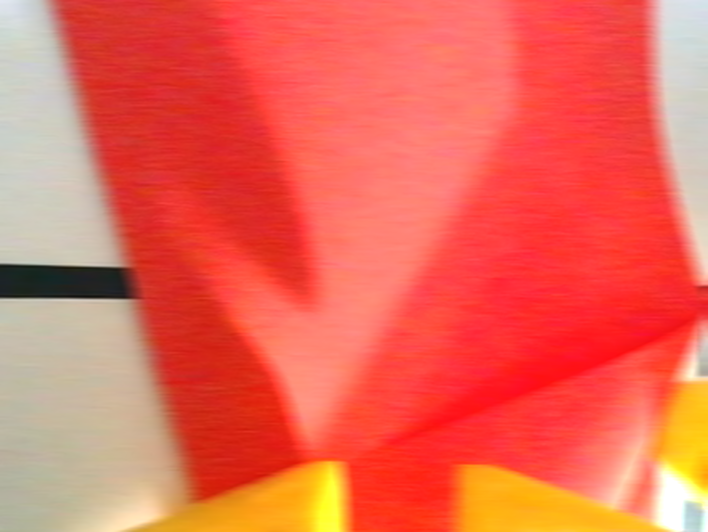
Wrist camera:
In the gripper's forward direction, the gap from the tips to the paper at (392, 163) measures 28 millimetres.
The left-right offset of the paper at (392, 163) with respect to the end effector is 1 millimetre to the left.
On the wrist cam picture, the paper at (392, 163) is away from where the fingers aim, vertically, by 42 millimetres up.
